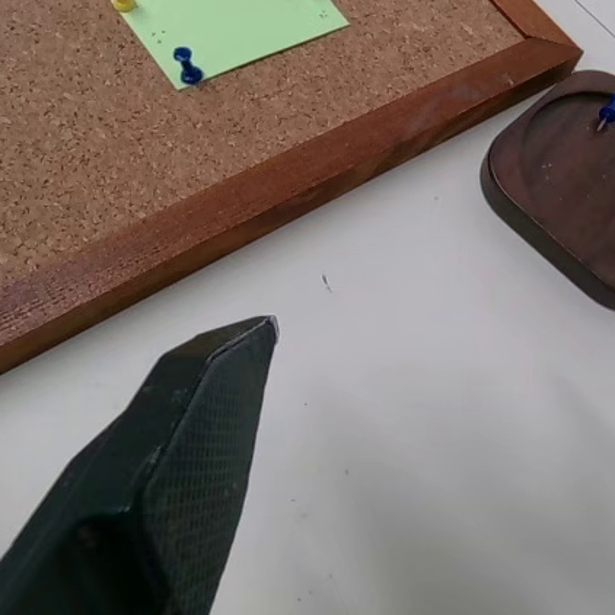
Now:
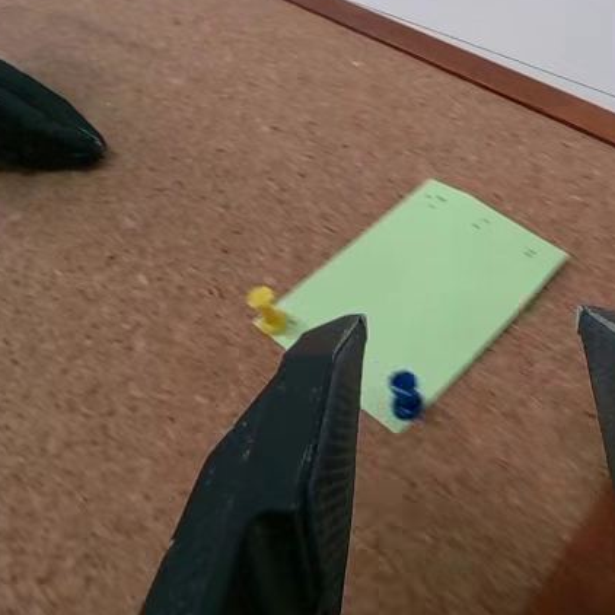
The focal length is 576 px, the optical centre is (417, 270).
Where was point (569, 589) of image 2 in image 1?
[237, 187]
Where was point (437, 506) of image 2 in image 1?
[184, 131]
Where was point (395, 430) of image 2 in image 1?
[177, 88]
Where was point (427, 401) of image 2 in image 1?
[206, 78]
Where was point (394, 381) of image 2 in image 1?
[177, 51]
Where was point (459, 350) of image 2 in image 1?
[242, 55]
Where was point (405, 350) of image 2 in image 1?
[206, 45]
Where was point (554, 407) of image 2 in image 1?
[286, 104]
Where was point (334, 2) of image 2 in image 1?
out of view
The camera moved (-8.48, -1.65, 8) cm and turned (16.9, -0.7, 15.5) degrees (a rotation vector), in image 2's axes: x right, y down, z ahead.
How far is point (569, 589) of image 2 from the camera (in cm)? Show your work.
Same point in image 1: (237, 187)
Lens distortion: small
Corrected for the turn = (237, 187) rotated by (-16.9, 0.7, -15.5) degrees = (250, 407)
Disparity in x = 250 − 569 = -319 px
Pixels from centre = 250 − 417 = -167 px
Depth = (focal length × move right − pixels from centre × move ahead) / disparity = (576 × (-8.48) − (-167) × 8) / (-319) = (-4884.48 − (-1336)) / (-319) = -3548.48 / (-319) = 11.1 cm
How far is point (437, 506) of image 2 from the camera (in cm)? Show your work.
Same point in image 1: (184, 131)
Lens distortion: small
Corrected for the turn = (184, 131) rotated by (-16.9, 0.7, -15.5) degrees = (189, 367)
Disparity in x = 189 − 437 = -248 px
Pixels from centre = 189 − 417 = -228 px
Depth = (focal length × move right − pixels from centre × move ahead) / disparity = (576 × (-8.48) − (-228) × 8) / (-248) = (-4884.48 − (-1824)) / (-248) = -3060.48 / (-248) = 12.3 cm
